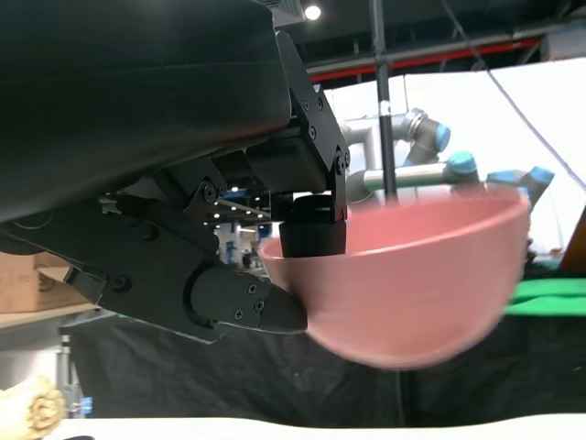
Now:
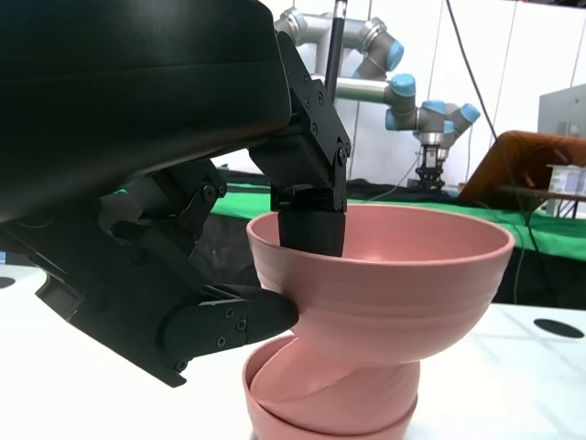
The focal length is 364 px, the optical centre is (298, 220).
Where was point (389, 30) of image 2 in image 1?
[430, 116]
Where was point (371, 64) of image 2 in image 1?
[420, 150]
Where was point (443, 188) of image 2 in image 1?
[536, 259]
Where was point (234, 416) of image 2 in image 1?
out of view
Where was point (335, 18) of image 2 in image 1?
[381, 117]
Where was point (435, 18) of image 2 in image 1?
[473, 95]
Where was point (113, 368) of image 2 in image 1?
out of view
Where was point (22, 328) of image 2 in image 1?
out of view
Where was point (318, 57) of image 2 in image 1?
[366, 154]
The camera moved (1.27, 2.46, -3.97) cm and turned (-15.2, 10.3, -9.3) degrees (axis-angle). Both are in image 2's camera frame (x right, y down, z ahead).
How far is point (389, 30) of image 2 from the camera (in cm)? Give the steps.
Match in image 1: (430, 116)
Lens distortion: small
Corrected for the turn = (430, 116) rotated by (15.2, -10.3, 9.3) degrees = (394, 30)
Parallax in x = 394 - 389 = 5 px, too small to triangulate
Depth by eye ≈ 192.1 cm
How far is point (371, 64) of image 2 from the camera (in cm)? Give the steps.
Match in image 1: (420, 150)
Lens distortion: small
Corrected for the turn = (420, 150) rotated by (15.2, -10.3, 9.3) degrees = (375, 65)
Parallax in x = 375 - 371 = 4 px, too small to triangulate
Depth by eye ≈ 160.9 cm
